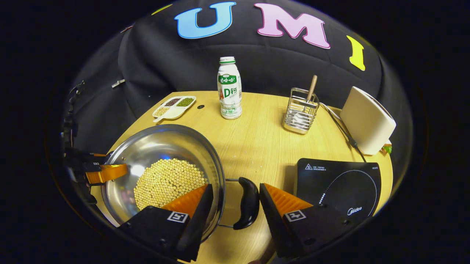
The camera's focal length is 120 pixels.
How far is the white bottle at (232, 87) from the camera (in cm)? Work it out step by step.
Real span ≈ 6.2 cm
Edges: (217, 89), (241, 87)
Span in the image = sqrt((241 - 217)^2 + (89 - 87)^2) = 24 px
Distance = focal length * real span / span in the image = 120 * 6.2 / 24 = 31.0 cm
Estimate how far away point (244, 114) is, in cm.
38.0
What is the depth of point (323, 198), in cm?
11.7
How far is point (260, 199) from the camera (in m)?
0.12
